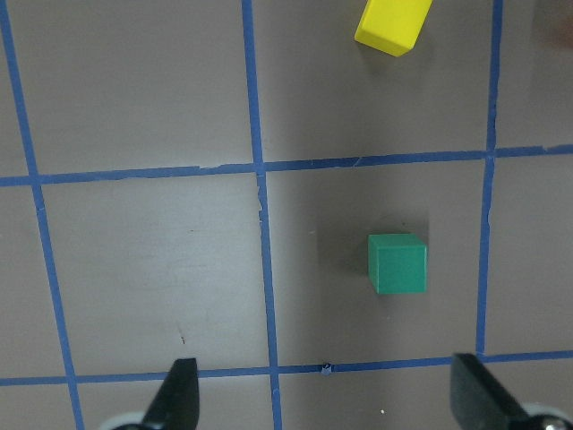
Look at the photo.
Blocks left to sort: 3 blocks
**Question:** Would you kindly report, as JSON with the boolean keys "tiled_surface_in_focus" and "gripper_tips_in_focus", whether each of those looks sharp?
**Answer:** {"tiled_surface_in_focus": true, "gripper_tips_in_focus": false}

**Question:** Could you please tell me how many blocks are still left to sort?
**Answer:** 3 blocks

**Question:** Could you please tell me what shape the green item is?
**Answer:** Roughly a cube

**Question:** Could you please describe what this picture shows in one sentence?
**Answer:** A gripper's dark fingertips are seen from above a grey surface marked with a grid of blue lines, with a green block and a partly visible yellow block on it.

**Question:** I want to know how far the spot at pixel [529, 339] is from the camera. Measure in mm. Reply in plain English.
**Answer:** 480 millimeters.

